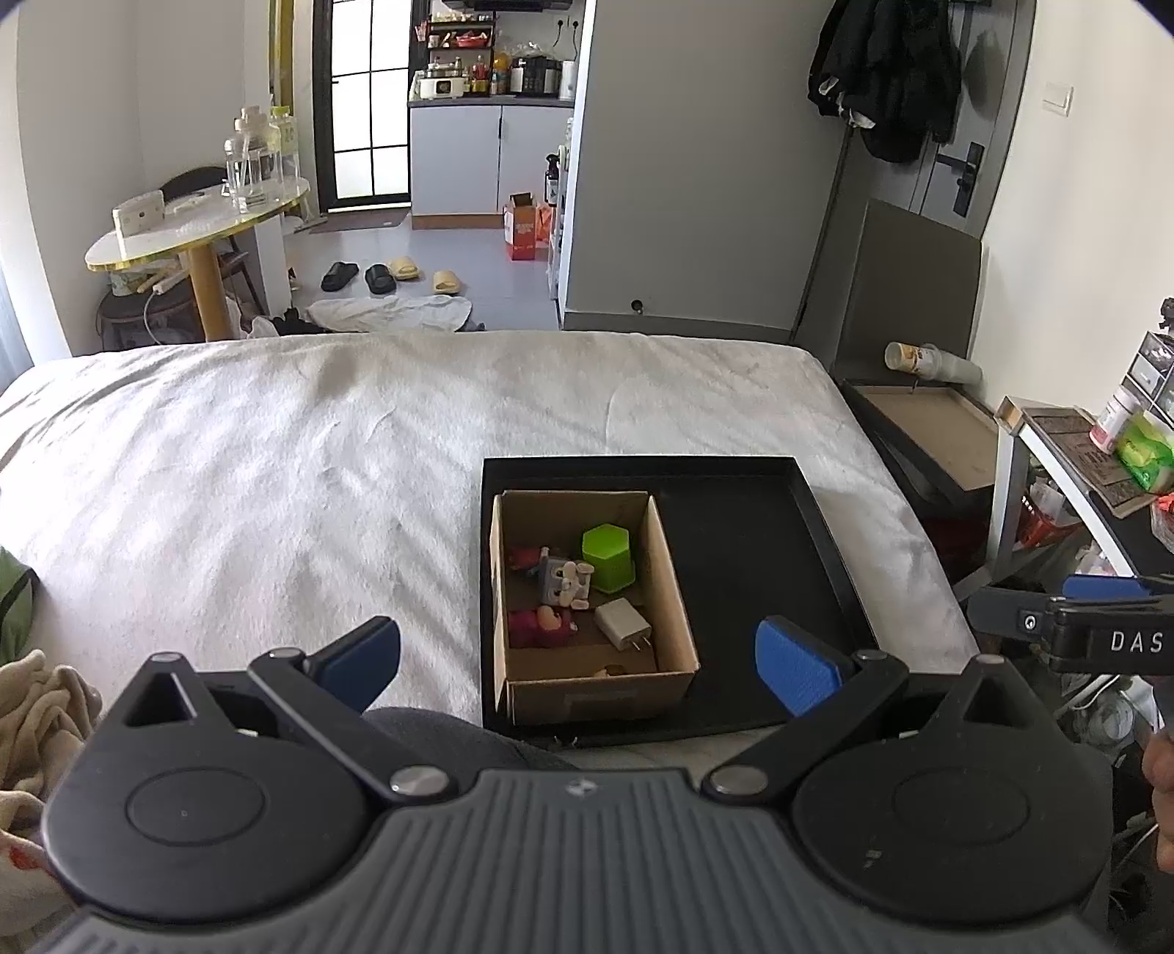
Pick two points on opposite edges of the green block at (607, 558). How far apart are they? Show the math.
Actual span ≈ 6.8 cm
Endpoints: (603, 525), (613, 593)
Span in pixels = √((613 − 603)² + (593 − 525)²) = 69 px
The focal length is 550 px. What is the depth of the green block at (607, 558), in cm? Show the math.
Depth = focal length × actual span / span in pixels = 550 × 6.8 / 69 = 54.2 cm
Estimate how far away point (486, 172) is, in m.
2.47
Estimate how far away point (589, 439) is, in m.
0.76
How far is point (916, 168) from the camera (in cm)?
112.4
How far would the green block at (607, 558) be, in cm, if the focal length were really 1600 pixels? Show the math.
Depth = focal length × actual span / span in pixels = 1600 × 6.8 / 69 = 157.7 cm
